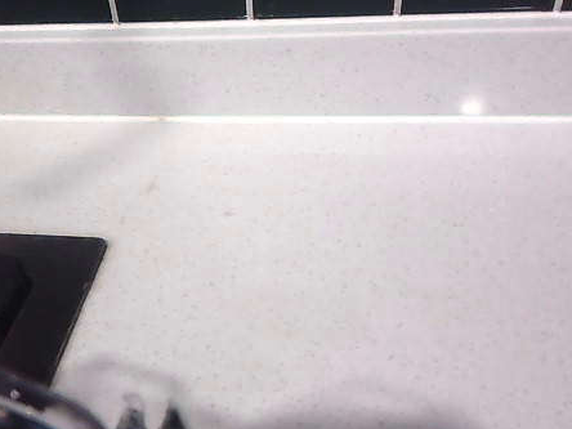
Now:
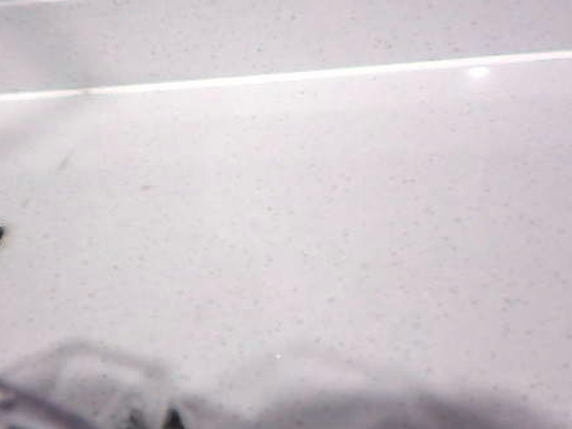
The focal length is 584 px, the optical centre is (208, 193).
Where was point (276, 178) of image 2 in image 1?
[342, 214]
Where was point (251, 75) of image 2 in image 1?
[312, 115]
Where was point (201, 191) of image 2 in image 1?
[277, 220]
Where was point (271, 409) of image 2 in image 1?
[357, 410]
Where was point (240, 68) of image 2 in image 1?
[303, 109]
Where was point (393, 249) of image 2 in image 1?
[448, 284]
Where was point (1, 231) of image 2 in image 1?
[106, 244]
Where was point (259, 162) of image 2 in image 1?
[326, 198]
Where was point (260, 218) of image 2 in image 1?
[332, 249]
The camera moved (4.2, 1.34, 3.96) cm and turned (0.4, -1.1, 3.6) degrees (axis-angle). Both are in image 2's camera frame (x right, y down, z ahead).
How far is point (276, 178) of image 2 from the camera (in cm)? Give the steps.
In image 1: (342, 214)
Lens distortion: small
With the camera's turn undone = (342, 214) rotated by (-0.4, 1.1, -3.6) degrees = (355, 209)
Shift in x = 355 - 276 = 79 px
Pixels from centre = 355 - 208 = 147 px
Depth = (focal length * move right - pixels from centre * move ahead) / shift = (584 * 4.2 - 147 * 3.96) / 79 = (2452.8 - 582.12) / 79 = 1870.68 / 79 = 23.7 cm
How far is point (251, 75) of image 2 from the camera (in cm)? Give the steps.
In image 1: (312, 115)
Lens distortion: small
With the camera's turn undone = (312, 115) rotated by (-0.4, 1.1, -3.6) degrees = (318, 112)
Shift in x = 318 - 251 = 67 px
Pixels from centre = 318 - 208 = 110 px
Depth = (focal length * move right - pixels from centre * move ahead) / shift = (584 * 4.2 - 110 * 3.96) / 67 = (2452.8 - 435.6) / 67 = 2017.2 / 67 = 30.1 cm
